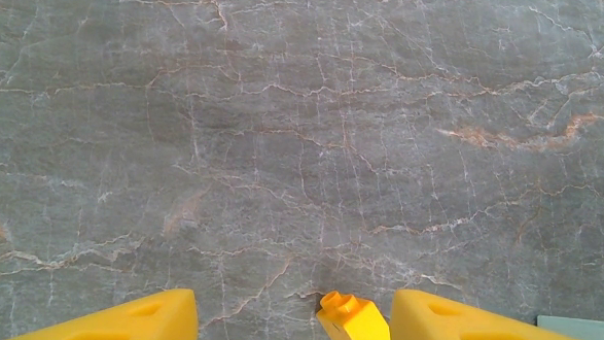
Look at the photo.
[INFO] Euclidean distance to the paper box at pixel column 587, row 327 from fingertips: 18.5 cm
